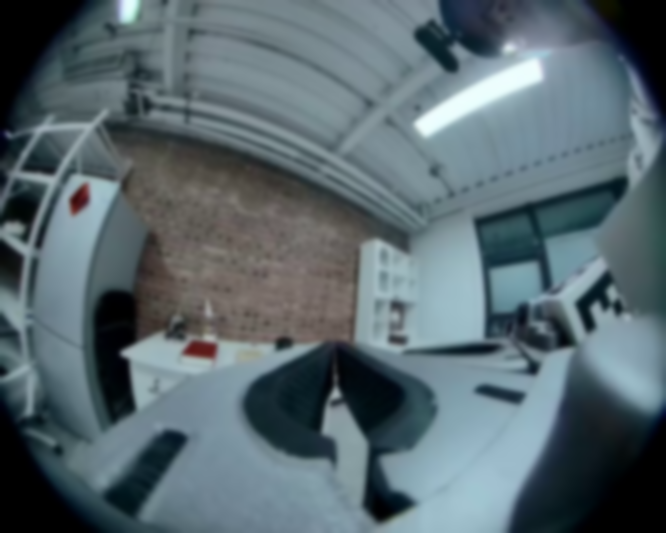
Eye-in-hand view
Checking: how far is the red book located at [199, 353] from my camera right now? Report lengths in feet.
1.9
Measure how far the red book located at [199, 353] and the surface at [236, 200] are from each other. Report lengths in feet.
4.1
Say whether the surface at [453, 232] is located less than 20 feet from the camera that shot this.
Yes.
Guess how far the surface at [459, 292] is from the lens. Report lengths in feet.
5.9
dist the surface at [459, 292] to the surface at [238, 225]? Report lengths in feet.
8.9
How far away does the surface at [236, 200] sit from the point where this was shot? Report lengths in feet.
4.0
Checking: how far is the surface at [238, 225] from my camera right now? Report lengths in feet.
4.0
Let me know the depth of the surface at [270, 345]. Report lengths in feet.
3.8
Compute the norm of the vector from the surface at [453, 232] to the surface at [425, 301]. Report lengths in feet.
3.8
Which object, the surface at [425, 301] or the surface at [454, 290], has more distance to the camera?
surface at [425, 301]
